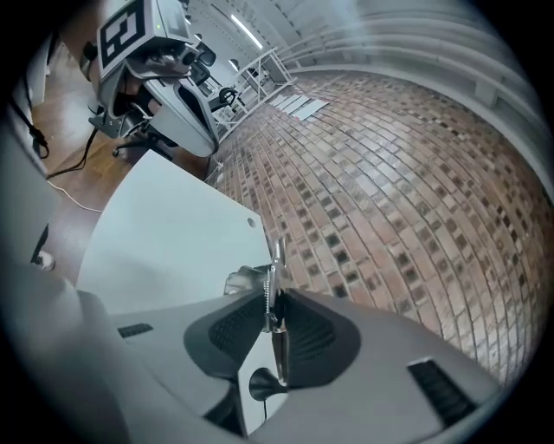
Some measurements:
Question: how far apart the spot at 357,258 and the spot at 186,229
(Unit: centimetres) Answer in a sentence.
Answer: The segment joining the spot at 357,258 and the spot at 186,229 has a length of 55 centimeters.

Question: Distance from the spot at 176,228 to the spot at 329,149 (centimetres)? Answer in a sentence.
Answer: The Euclidean distance from the spot at 329,149 to the spot at 176,228 measures 77 centimeters.

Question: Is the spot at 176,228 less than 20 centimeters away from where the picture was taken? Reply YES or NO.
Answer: NO

